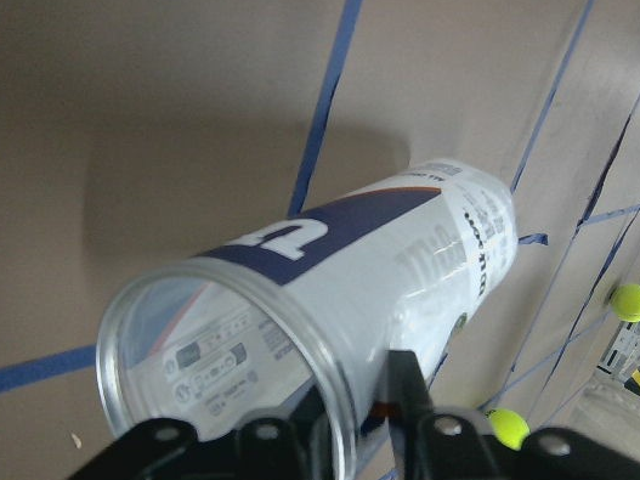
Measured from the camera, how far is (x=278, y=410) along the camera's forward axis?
4.67 inches

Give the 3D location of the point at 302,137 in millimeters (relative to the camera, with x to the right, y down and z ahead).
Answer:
(-7, -43, 242)

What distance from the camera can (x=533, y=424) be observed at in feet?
3.28

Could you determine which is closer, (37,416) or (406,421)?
(406,421)

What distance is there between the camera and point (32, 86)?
154 mm

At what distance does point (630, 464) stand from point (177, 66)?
16.2 centimetres

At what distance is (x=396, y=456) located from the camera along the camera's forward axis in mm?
135

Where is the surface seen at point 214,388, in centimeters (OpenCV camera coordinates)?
(-3.5, 4.9, 18.9)

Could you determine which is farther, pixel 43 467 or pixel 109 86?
pixel 43 467

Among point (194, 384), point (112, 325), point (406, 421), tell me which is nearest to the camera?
point (406, 421)

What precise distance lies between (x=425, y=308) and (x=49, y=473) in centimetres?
16.1

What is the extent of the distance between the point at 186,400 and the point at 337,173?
13.1cm

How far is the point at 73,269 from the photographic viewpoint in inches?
7.45

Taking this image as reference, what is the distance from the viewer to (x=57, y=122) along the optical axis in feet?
0.54

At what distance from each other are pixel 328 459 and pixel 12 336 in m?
0.13

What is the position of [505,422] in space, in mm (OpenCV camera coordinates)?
(219, 215, 666)

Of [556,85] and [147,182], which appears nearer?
[147,182]

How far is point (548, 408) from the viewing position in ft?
3.42

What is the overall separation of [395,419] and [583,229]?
0.58 meters

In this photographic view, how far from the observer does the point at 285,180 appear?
0.24 metres

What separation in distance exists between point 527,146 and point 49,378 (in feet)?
1.16

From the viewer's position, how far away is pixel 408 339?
169mm

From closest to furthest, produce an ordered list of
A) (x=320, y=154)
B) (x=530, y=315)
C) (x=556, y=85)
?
(x=320, y=154)
(x=556, y=85)
(x=530, y=315)
